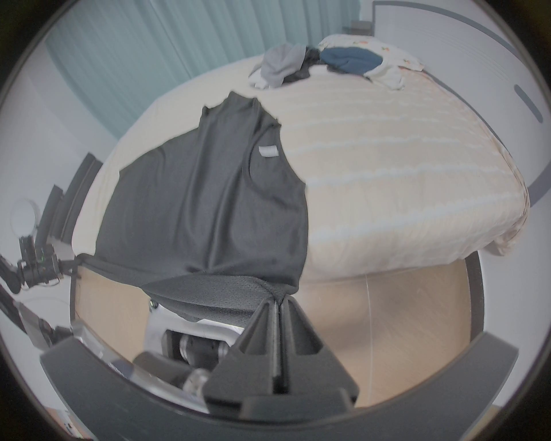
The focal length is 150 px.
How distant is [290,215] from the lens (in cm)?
19.6

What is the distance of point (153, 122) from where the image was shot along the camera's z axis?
0.536 meters

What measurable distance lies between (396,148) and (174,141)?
0.542 meters

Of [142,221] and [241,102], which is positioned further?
[241,102]

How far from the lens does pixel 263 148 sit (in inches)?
10.05

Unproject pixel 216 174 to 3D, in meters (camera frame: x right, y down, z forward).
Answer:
(-0.106, -0.083, 0.252)

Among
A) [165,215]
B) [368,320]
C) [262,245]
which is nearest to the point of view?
[262,245]

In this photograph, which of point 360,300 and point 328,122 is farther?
point 360,300

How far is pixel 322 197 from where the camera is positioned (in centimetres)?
19.8

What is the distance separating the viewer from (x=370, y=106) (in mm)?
264

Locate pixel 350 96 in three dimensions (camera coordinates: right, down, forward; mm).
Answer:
(199, -324, 292)

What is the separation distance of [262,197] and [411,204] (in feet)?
0.719

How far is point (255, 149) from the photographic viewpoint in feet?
0.855

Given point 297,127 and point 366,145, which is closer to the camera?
point 366,145

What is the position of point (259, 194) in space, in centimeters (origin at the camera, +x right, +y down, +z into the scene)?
(-2.2, -3.7, 21.5)

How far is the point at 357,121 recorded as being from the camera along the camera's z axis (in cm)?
24.9

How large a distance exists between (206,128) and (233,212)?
0.278 meters

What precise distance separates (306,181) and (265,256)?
4.81 inches

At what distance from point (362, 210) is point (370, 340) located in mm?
567

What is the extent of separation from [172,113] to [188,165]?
502 mm

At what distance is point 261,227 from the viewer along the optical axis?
20.0 centimetres

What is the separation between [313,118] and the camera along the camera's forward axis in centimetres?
27.3

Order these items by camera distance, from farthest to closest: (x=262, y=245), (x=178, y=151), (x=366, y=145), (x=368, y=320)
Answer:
(x=368, y=320) > (x=178, y=151) > (x=366, y=145) > (x=262, y=245)
